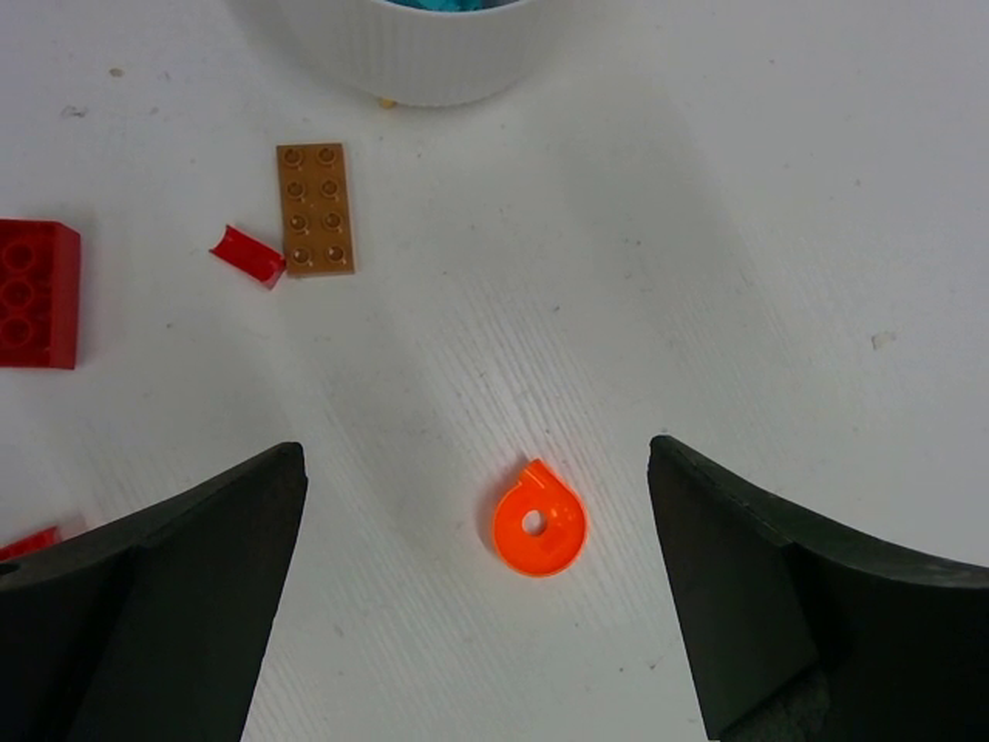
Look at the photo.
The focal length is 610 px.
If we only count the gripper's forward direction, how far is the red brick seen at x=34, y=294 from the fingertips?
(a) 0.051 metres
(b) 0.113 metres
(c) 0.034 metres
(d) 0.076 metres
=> b
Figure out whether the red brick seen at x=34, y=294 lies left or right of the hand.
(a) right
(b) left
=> b
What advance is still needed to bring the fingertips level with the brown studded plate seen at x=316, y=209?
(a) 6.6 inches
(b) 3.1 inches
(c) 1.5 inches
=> a
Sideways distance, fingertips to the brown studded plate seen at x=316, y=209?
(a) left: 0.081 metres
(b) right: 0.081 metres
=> a
